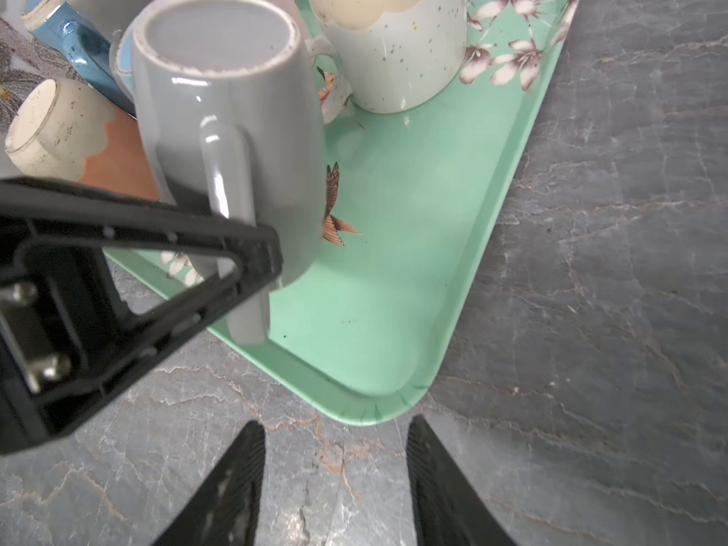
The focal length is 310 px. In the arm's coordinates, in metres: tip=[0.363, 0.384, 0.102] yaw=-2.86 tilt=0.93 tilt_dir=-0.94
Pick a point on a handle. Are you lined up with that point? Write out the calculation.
Handle: at (221, 139)
Going straight down, the gripper lands at: (387, 422)
Error right in the picture ≈ -0.016 m
Error up in the picture ≈ 0.080 m
Picture right, in the arm's axes = (cos(yaw), sin(yaw)) = (cos(-2.86), sin(-2.86)) = (-0.961, -0.278)
Picture up, in the arm's axes = (-sin(yaw), cos(yaw)) = (0.278, -0.961)
Move = error right · picture right + error up · picture up = -0.016 · (-0.961, -0.278) + 0.080 · (0.278, -0.961) = (0.038, -0.072) m
Goal = tip + move = (0.363, 0.384) + (0.038, -0.072) = (0.401, 0.312) m
Length of the move = √(0.038² + (-0.072)²) = 0.081 m
Lined up (within 0.02 m)? 0.081 ≥ 0.02, so no
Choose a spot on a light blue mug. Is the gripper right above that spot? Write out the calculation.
Light blue mug: at (54, 23)
Going straight down, the gripper lands at: (387, 422)
Error right in the picture ≈ -0.235 m
Error up in the picture ≈ 0.284 m
Picture right, in the arm's axes = (cos(yaw), sin(yaw)) = (cos(-2.86), sin(-2.86)) = (-0.961, -0.278)
Picture up, in the arm's axes = (-sin(yaw), cos(yaw)) = (0.278, -0.961)
Move = error right · picture right + error up · picture up = -0.235 · (-0.961, -0.278) + 0.284 · (0.278, -0.961) = (0.305, -0.208) m
Goal = tip + move = (0.363, 0.384) + (0.305, -0.208) = (0.668, 0.176) m
Length of the move = √(0.305² + (-0.208)²) = 0.369 m
Lined up (within 0.02 m)? 0.369 ≥ 0.02, so no
